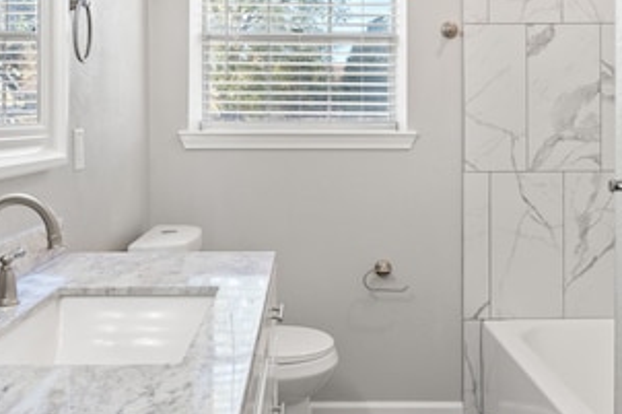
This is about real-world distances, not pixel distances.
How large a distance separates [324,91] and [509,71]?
773 mm

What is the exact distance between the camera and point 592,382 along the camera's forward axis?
2.79 meters

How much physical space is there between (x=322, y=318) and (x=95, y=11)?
1510 millimetres

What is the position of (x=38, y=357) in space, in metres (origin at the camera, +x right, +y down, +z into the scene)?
(-0.51, 0.27, 1.31)

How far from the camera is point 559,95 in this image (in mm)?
2750

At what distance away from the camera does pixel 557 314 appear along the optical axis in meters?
2.86

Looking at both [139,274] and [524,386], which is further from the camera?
[524,386]

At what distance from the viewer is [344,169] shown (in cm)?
278

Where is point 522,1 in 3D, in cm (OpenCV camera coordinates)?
(87, -85, 269)

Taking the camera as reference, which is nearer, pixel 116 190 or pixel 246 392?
pixel 246 392

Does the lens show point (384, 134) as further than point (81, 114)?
Yes

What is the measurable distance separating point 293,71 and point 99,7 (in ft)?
3.11

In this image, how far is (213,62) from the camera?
9.21 feet

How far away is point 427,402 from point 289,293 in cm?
72

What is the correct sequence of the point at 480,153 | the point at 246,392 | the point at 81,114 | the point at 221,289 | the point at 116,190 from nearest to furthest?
the point at 246,392 → the point at 221,289 → the point at 81,114 → the point at 116,190 → the point at 480,153

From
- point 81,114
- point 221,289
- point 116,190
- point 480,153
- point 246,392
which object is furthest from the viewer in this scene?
point 480,153

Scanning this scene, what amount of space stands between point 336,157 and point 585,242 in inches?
43.2

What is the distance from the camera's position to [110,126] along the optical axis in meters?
2.24

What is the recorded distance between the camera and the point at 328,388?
9.45ft

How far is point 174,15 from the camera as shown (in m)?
2.71

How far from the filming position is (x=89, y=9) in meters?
1.91

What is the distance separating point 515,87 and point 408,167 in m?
0.55

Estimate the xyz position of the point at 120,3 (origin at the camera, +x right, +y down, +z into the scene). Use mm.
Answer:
(-669, -717, 2296)
